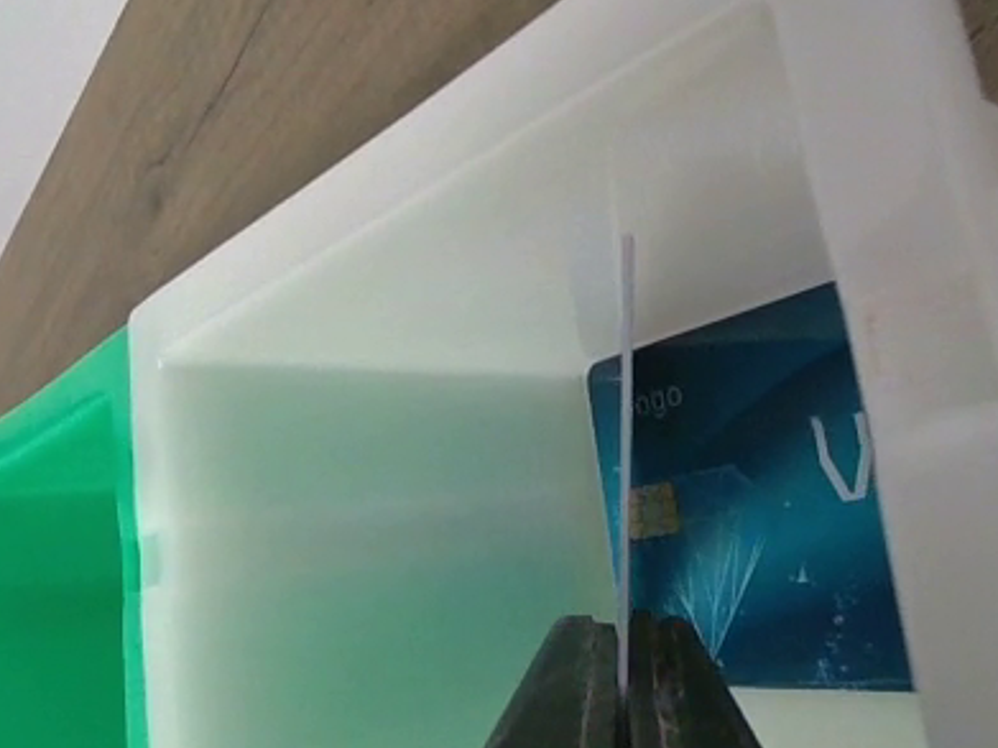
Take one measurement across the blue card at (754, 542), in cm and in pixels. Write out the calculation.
Actual span ≈ 5.4 cm
Endpoints: (715, 324), (780, 688)
Span in the image = sqrt((780 - 715)^2 + (688 - 324)^2) = 370 px
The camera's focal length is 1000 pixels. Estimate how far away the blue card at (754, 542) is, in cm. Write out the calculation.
Depth = focal length * actual span / span in the image = 1000 * 5.4 / 370 = 14.6 cm
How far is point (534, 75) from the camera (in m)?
0.082
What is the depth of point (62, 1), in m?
0.377
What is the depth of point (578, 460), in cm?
17.4
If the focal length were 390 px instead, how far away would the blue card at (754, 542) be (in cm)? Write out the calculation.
Depth = focal length * actual span / span in the image = 390 * 5.4 / 370 = 5.7 cm
